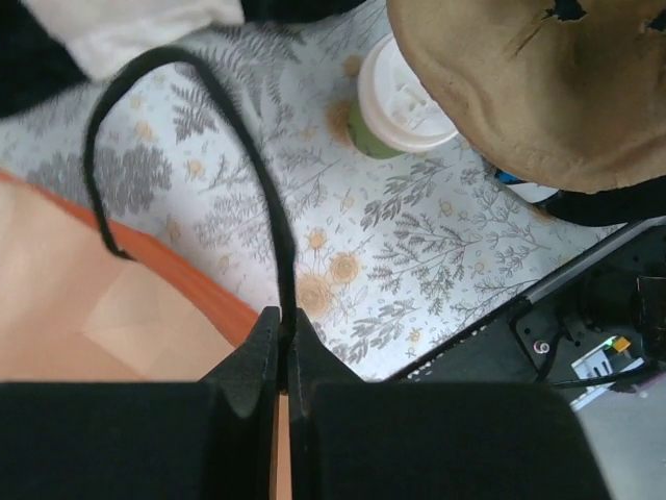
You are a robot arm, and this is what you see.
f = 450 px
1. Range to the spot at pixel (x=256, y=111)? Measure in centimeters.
Around 42.4 centimeters.
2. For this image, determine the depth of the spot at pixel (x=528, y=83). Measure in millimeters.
I'd say 155 millimeters.
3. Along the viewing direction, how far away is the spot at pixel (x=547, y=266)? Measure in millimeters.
Looks like 481 millimeters.
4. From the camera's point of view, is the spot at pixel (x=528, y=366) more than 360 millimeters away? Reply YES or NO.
YES
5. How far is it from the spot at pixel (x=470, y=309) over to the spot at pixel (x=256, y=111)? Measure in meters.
Approximately 0.288 meters.
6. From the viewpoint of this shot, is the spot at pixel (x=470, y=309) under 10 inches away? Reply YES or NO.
NO
